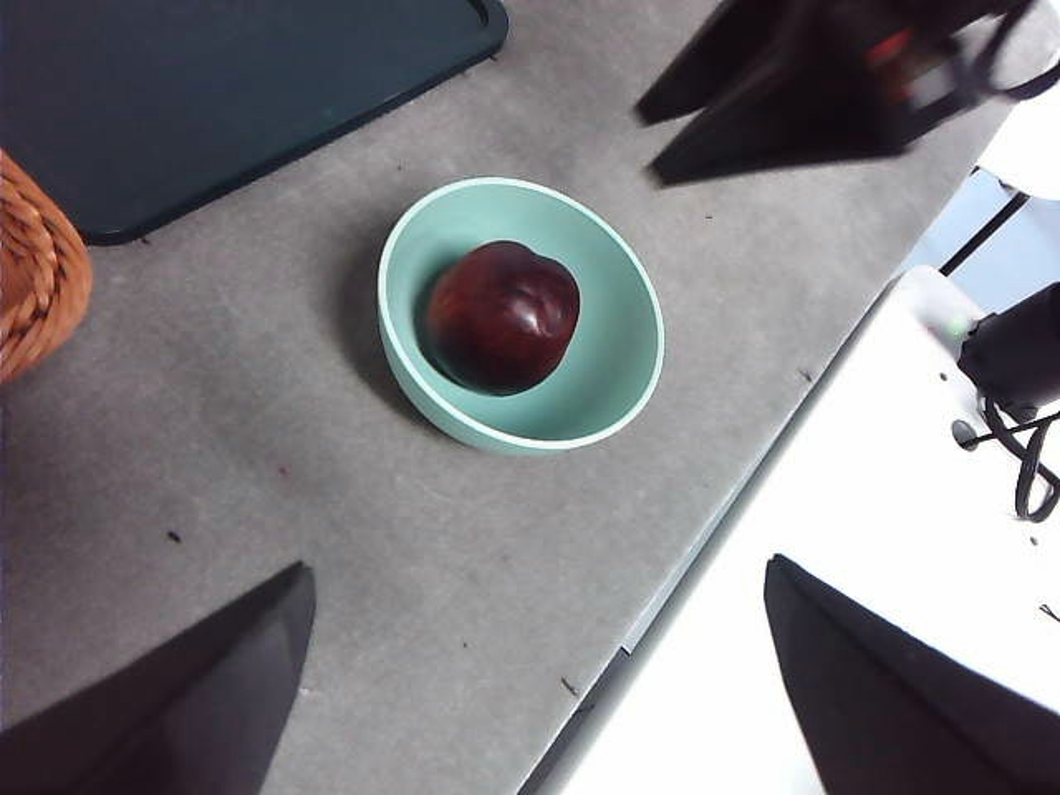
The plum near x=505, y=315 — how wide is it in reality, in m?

0.064m

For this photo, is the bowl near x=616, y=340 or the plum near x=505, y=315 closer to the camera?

the plum

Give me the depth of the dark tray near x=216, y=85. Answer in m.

0.339m

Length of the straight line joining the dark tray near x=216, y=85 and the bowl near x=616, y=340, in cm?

21.3cm

